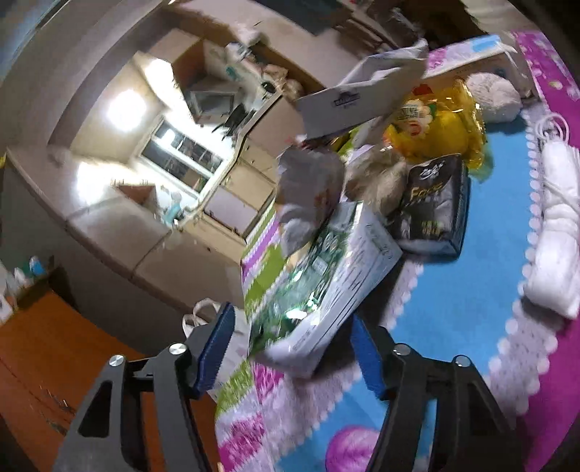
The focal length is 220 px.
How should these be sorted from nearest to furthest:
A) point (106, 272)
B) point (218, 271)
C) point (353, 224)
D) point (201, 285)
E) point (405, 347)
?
point (405, 347) < point (353, 224) < point (106, 272) < point (201, 285) < point (218, 271)

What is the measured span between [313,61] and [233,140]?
120.1 centimetres

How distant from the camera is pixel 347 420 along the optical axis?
9.0cm

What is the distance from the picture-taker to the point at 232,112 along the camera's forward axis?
6.123 ft

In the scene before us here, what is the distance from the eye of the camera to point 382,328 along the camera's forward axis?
0.086 m

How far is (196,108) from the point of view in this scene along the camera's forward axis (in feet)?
7.068

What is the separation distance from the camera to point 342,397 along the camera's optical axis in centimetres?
10.3

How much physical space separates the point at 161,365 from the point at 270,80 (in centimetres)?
172.8

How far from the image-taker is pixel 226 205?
115.78 inches

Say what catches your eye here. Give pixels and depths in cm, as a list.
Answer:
- green-and-white box (326, 287): 11.9 cm

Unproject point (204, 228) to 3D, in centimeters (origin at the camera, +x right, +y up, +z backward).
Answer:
(-76.9, 17.7, -192.4)

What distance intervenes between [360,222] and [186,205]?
3.441m

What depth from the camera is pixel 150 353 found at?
2.145ft

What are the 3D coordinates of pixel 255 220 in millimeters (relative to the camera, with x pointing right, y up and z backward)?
(-485, 384, -3091)

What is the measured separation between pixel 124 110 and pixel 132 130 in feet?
1.801

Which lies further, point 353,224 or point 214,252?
point 214,252

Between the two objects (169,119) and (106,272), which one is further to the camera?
(169,119)

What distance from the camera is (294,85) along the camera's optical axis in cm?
122.5
